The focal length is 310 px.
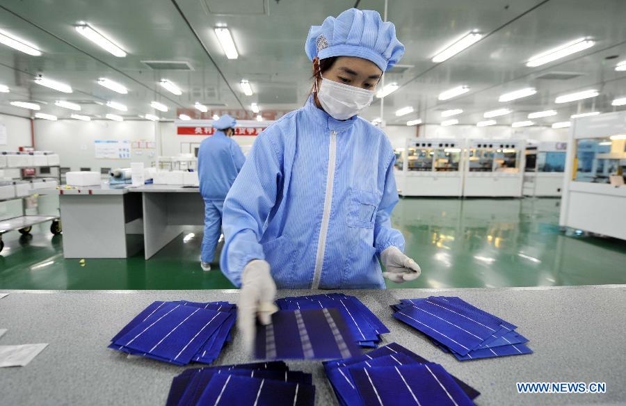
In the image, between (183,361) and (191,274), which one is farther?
(191,274)

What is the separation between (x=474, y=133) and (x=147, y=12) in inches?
638

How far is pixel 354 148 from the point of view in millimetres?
1085

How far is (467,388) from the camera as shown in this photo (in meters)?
0.64

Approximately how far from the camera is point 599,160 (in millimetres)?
5504

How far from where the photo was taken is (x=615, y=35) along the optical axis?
5270 mm

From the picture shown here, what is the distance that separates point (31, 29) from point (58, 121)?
12.6 m

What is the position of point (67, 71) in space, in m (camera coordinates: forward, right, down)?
(7.50, -5.88, -3.16)

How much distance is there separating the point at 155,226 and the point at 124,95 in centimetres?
782

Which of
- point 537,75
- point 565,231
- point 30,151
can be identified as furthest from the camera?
point 30,151

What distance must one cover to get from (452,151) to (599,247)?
628 cm

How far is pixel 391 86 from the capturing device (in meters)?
8.79

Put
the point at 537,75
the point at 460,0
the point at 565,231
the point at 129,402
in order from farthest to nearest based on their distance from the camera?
1. the point at 537,75
2. the point at 565,231
3. the point at 460,0
4. the point at 129,402

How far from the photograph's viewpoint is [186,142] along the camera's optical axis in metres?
6.17

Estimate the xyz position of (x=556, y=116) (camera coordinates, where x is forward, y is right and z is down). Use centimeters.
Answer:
(1333, 1037, -370)

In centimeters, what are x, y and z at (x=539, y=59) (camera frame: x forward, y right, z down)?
(648, 470, -298)

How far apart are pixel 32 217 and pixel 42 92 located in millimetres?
6859

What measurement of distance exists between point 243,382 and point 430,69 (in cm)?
808

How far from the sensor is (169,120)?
1599 centimetres

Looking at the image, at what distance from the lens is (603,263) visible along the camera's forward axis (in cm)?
425

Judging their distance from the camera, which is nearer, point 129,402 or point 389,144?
point 129,402

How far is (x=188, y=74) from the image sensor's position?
25.4 feet

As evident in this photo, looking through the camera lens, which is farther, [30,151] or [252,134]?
[30,151]
